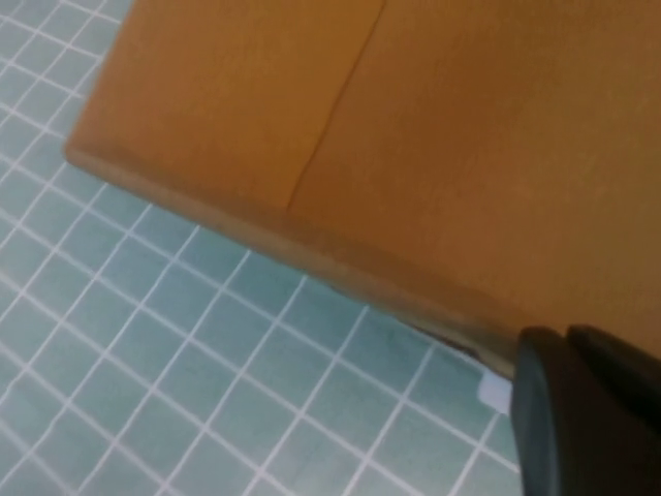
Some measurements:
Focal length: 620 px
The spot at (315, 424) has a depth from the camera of 27.2 cm.
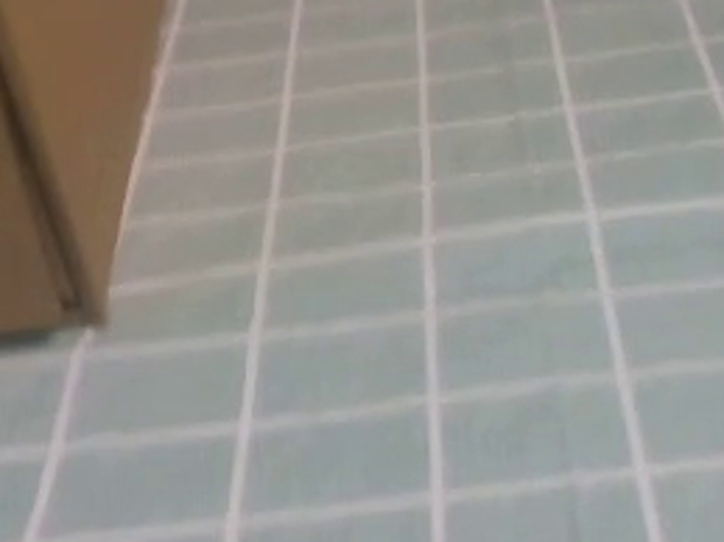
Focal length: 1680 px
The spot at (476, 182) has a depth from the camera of 48.1 cm.
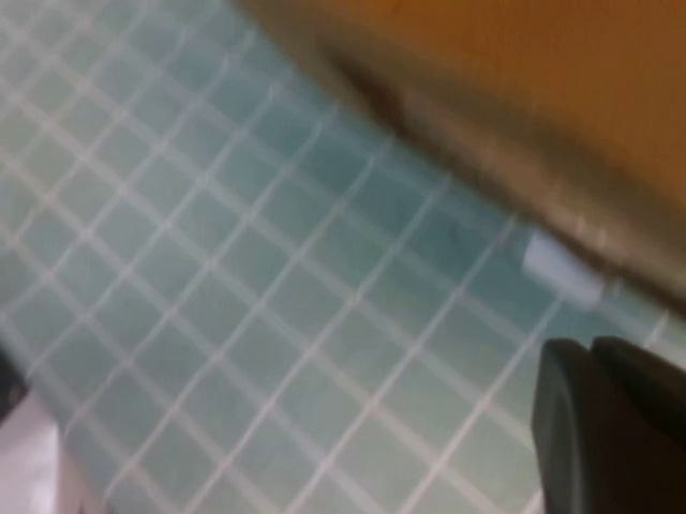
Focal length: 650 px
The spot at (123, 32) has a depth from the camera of 39.3 cm.
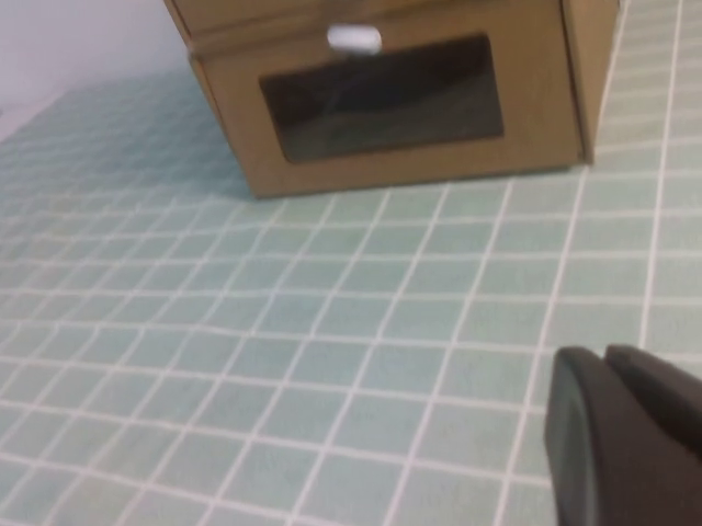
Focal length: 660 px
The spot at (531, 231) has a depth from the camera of 39.0 cm.
